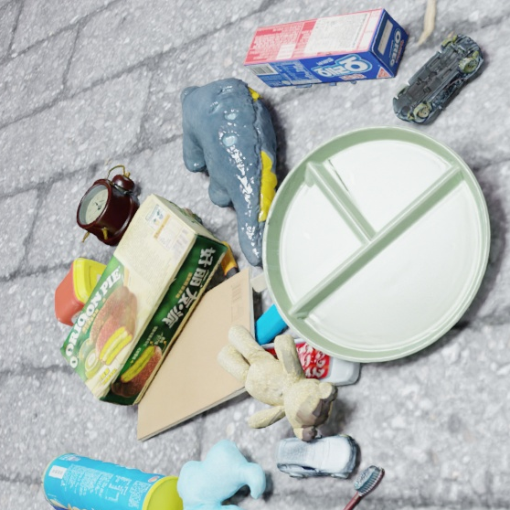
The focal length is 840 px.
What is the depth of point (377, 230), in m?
0.799
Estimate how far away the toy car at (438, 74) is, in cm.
86.9
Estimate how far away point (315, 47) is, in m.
0.962
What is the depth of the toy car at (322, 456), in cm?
82.4
